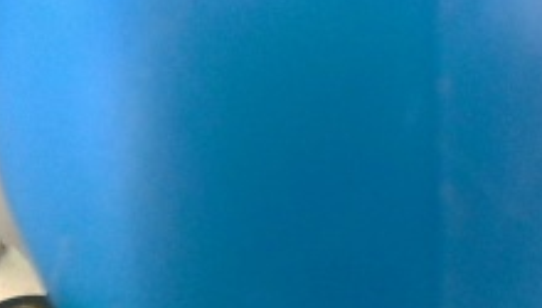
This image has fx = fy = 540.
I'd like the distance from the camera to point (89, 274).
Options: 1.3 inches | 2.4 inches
2.4 inches
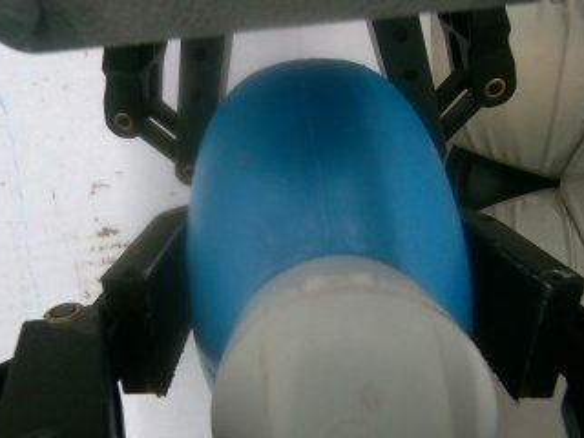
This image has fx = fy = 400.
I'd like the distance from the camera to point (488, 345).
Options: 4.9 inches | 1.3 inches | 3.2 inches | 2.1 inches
3.2 inches
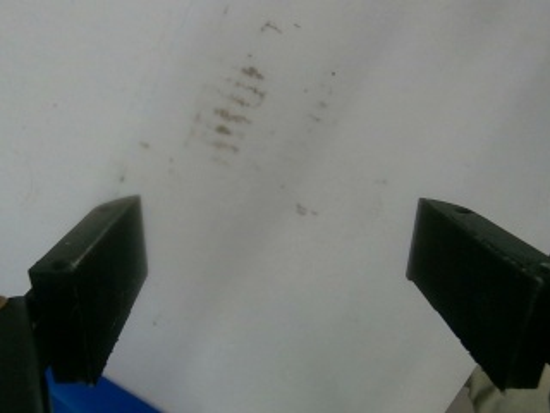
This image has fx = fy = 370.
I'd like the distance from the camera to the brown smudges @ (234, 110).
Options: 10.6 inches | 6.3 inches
10.6 inches
